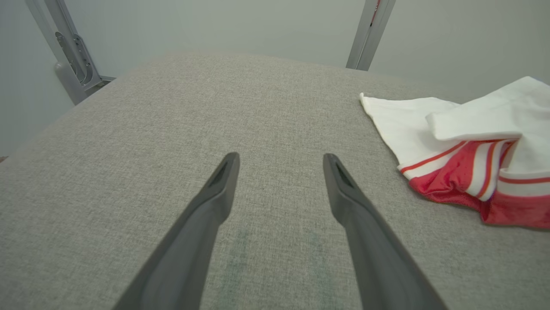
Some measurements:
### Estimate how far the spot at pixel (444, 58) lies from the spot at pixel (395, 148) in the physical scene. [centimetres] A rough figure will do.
It's about 62 centimetres.

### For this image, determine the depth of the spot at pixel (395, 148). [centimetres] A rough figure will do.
The spot at pixel (395, 148) sits about 21 centimetres away.

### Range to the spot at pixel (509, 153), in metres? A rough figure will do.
Its depth is about 0.14 metres.

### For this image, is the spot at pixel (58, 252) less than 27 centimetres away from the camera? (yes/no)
Yes

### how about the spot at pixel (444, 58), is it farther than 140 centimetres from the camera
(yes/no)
No

